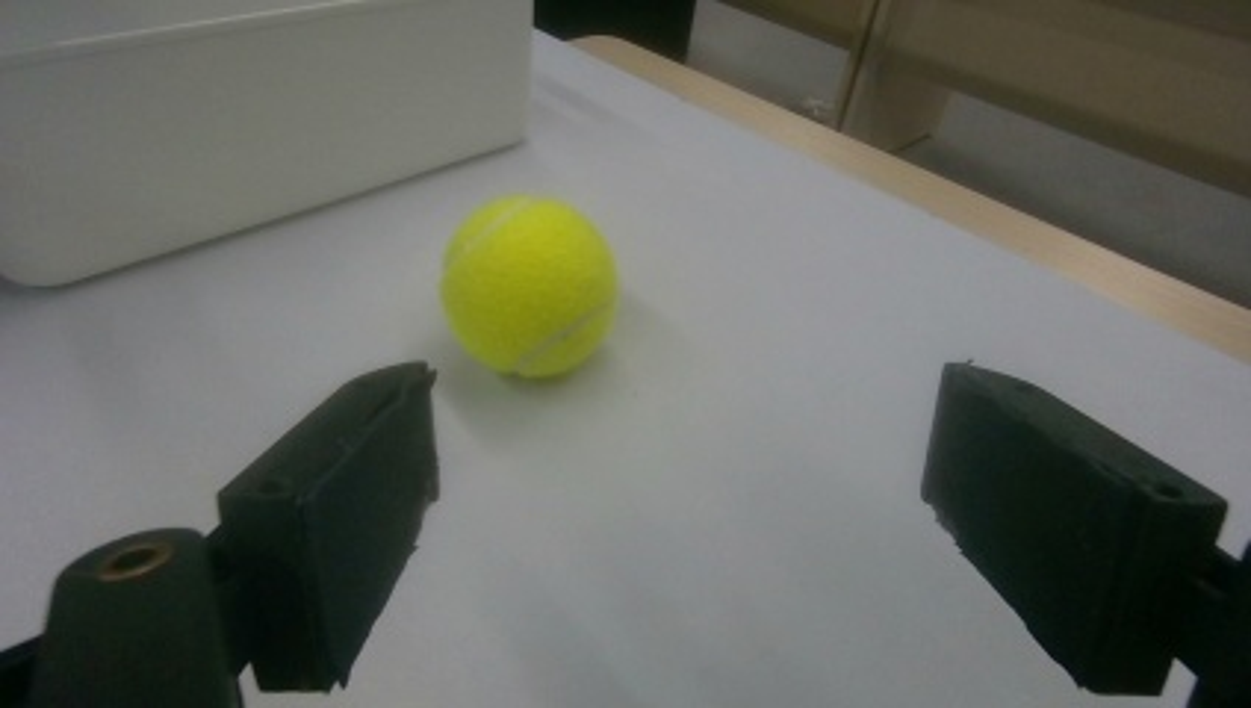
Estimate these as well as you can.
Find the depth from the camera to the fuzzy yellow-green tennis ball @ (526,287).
0.213 metres.
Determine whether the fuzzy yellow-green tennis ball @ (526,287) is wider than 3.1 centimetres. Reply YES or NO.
YES.
